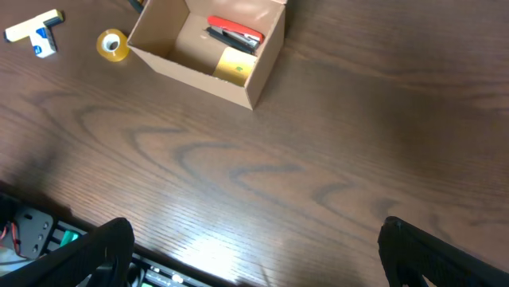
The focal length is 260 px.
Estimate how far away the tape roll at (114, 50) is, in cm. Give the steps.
Real size ≈ 5.9 cm
Edge pixels: (101, 33), (124, 56)
Size in pixels = √((124 − 101)² + (56 − 33)²) = 33 px
Depth = focal length × real size ÷ size in pixels = 260 × 5.9 ÷ 33 = 46.5 cm
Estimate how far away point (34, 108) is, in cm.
47.6
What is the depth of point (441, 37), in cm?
42.6
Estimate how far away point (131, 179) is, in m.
0.436
